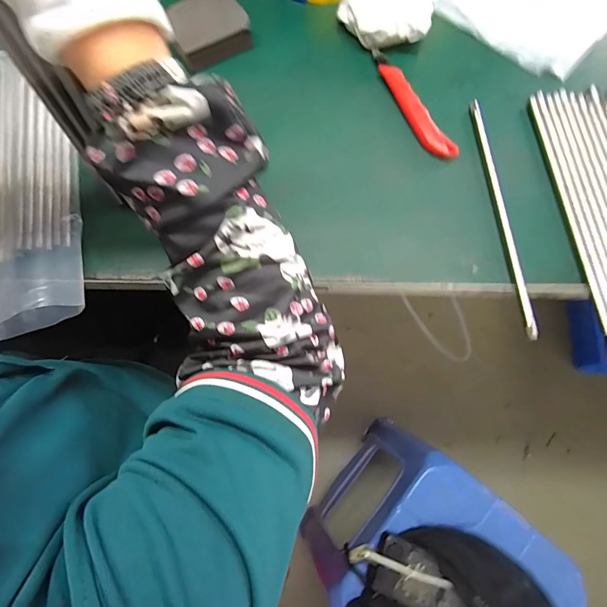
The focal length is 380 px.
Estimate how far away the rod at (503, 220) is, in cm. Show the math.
Edge pixels: (471, 101), (535, 341)
True size ≈ 23.1 cm
Apparent size = √((535 - 471)² + (341 - 101)²) = 248 px
Depth = focal length × true size / apparent size = 380 × 23.1 / 248 = 35.4 cm
